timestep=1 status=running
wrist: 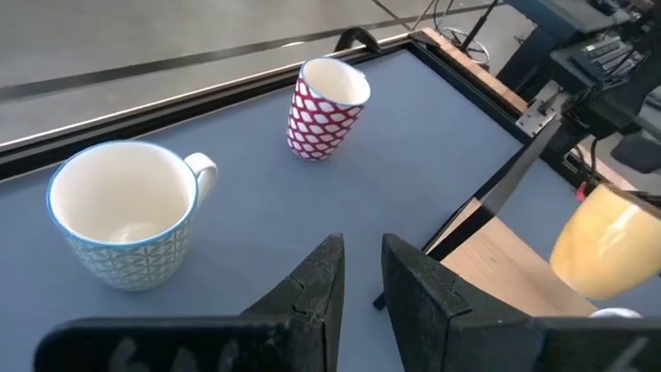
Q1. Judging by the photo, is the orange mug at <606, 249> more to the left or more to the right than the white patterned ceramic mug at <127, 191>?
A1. Right

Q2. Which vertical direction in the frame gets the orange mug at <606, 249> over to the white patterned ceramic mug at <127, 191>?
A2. Up

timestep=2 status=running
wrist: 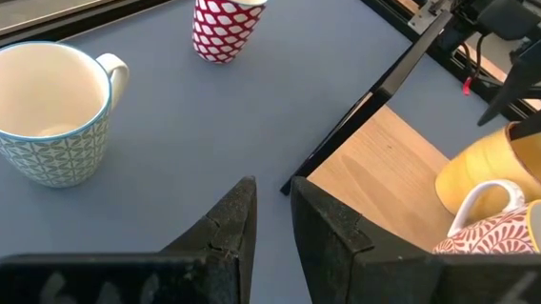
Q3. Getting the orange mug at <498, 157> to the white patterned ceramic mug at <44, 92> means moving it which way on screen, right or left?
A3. Left

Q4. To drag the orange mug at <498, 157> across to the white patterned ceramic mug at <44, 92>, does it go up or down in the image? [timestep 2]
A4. Up

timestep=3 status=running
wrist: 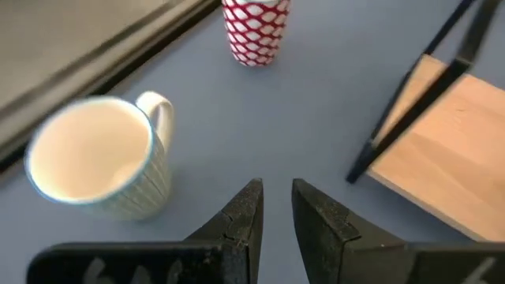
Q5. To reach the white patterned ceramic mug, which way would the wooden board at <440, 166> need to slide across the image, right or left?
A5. Left

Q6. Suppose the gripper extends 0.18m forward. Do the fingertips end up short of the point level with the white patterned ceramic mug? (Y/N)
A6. N

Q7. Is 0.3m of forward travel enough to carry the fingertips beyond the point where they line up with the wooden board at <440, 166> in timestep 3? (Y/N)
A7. Y

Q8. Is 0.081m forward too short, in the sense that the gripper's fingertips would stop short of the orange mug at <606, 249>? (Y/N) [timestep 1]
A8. Y

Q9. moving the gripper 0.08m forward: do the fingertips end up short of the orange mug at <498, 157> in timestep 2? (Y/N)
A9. Y

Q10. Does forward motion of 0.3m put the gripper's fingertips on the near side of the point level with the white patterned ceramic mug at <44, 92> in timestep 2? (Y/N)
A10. N

